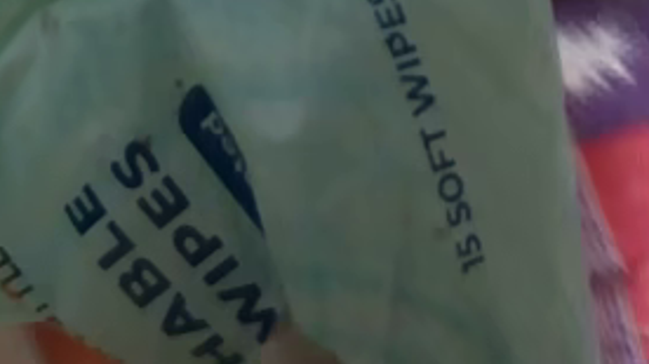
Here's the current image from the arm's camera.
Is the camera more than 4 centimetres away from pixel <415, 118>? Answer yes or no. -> yes
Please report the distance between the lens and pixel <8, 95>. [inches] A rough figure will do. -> 4 inches
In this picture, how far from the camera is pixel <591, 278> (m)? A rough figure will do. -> 0.11 metres
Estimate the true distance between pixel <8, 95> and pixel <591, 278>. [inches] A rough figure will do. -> 3 inches
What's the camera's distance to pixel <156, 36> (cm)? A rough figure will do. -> 10 centimetres
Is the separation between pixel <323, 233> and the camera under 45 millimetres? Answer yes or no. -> no
